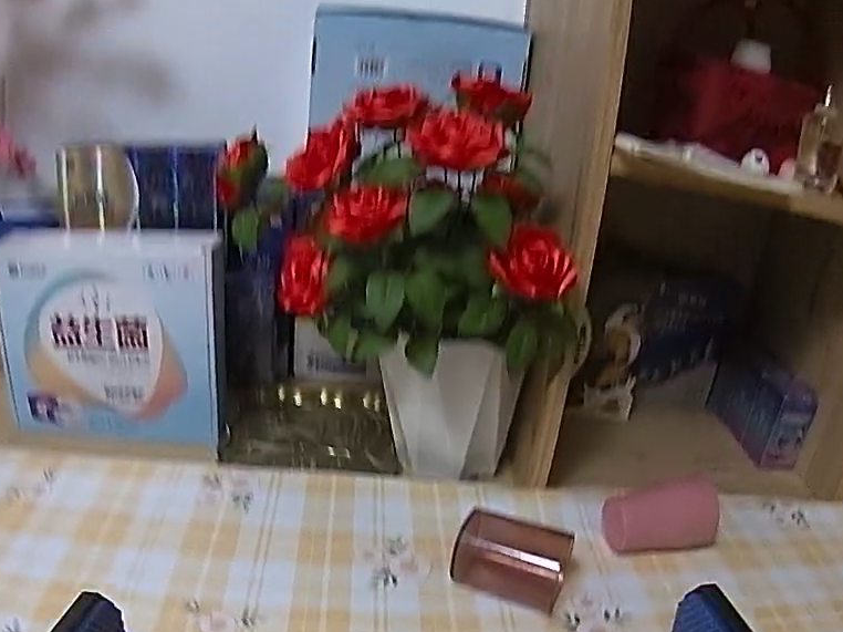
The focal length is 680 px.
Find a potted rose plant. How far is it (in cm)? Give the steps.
Position in the image: (420, 259)
Endpoints: (305, 317), (564, 244)
Size in pixels = √((564 − 305)² + (317 − 244)²) = 269 px
Actual size ≈ 23.5 cm
Depth = focal length × actual size / size in pixels = 680 × 23.5 / 269 = 59.4 cm
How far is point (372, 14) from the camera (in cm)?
73.8
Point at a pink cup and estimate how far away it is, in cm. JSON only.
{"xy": [673, 514], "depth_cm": 60.4}
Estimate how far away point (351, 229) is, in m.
0.518
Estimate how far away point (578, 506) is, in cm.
68.9
